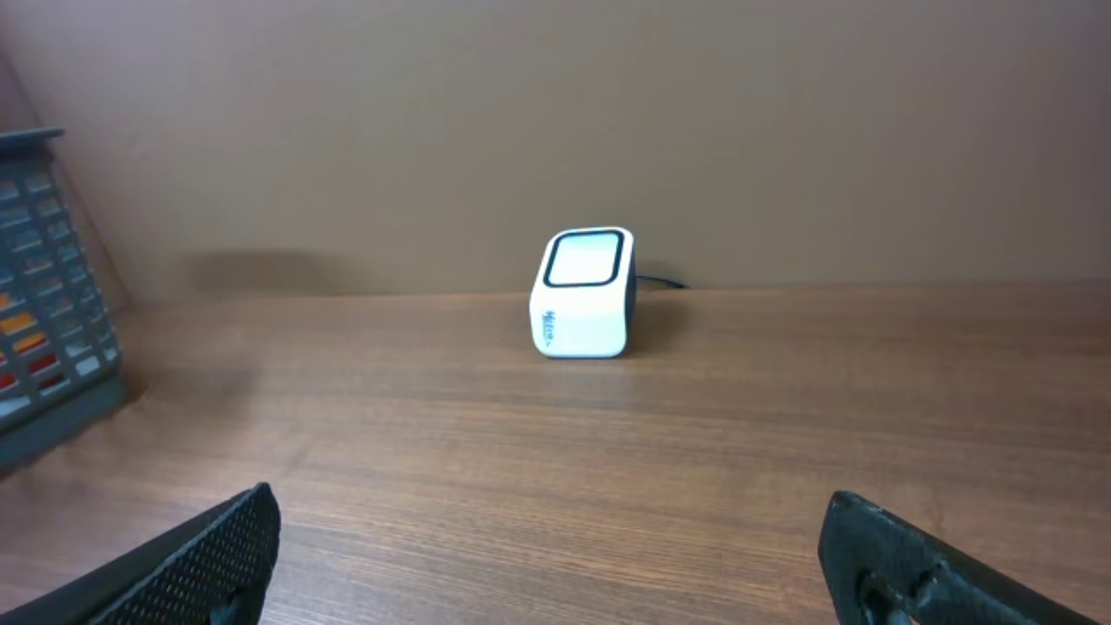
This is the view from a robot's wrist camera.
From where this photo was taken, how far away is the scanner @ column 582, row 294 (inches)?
About 19.9 inches.

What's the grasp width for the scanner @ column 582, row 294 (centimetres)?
Probably around 9.4 centimetres.

